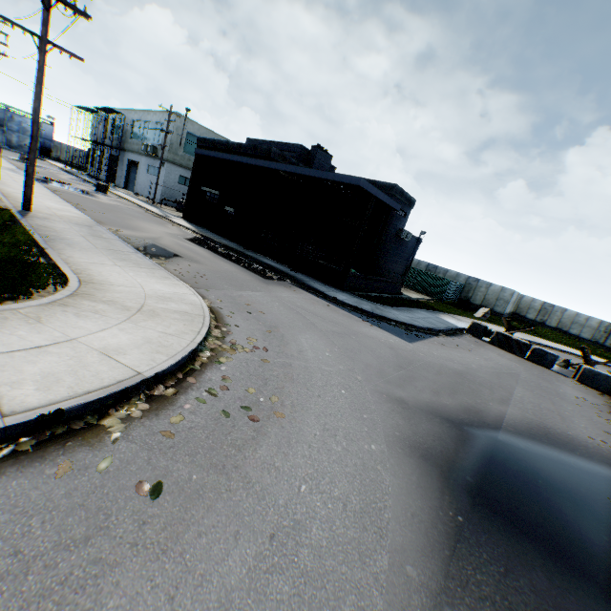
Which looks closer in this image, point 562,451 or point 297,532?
point 297,532

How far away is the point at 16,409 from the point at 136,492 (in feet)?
5.32

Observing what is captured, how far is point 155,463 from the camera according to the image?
343 centimetres

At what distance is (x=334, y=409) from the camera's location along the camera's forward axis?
5.70 metres

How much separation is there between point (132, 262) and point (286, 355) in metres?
6.36

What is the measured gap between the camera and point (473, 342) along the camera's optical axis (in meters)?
16.6

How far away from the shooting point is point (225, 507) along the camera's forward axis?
3197 millimetres

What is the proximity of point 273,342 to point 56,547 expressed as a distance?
5589mm

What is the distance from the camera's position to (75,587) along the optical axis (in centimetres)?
224

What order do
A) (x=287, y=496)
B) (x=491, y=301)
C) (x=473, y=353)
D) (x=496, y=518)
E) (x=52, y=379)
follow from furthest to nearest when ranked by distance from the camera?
(x=491, y=301)
(x=473, y=353)
(x=496, y=518)
(x=52, y=379)
(x=287, y=496)

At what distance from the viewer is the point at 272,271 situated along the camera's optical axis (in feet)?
57.7

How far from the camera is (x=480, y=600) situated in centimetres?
312

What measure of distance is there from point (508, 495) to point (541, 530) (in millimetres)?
571

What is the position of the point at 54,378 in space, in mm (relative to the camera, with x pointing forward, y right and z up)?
(3896, -3196, -932)

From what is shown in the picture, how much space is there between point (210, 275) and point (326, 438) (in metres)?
9.20

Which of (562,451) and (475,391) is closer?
(562,451)

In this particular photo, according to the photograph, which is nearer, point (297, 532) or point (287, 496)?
point (297, 532)

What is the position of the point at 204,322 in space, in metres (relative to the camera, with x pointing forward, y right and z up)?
(7.12, -2.35, -0.39)

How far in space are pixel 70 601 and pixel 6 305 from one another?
4.99 meters

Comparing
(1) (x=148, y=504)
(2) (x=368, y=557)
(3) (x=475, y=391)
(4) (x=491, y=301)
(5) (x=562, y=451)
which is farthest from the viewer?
(4) (x=491, y=301)

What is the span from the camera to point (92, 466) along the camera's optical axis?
316cm

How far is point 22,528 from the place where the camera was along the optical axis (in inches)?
97.6

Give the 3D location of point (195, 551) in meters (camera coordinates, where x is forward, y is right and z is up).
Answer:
(2.72, -0.98, -2.19)
